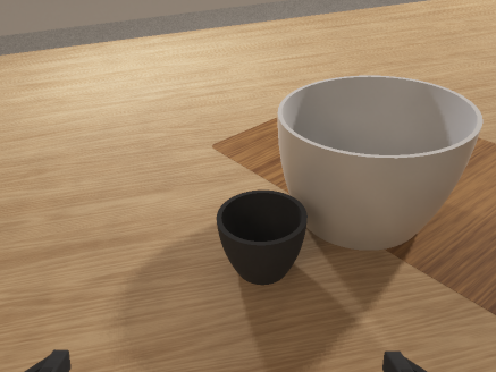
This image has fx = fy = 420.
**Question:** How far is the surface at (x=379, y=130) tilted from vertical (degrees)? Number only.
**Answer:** 11

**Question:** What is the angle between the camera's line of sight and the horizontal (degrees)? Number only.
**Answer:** 34

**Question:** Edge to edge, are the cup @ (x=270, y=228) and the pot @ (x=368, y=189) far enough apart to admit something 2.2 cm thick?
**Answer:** Nope

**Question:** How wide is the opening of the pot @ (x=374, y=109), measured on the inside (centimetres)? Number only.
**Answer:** 15.9

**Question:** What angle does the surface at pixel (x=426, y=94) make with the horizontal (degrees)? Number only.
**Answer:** 89

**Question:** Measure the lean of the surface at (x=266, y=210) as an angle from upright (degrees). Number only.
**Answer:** 8

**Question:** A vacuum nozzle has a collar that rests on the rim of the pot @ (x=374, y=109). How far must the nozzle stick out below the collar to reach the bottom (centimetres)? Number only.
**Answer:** 10.6

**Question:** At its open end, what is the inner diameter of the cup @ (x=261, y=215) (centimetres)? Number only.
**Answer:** 6.6

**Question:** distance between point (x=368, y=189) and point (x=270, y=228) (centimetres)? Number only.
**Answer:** 9.9

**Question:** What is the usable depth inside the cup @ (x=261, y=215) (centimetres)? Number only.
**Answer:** 5.6

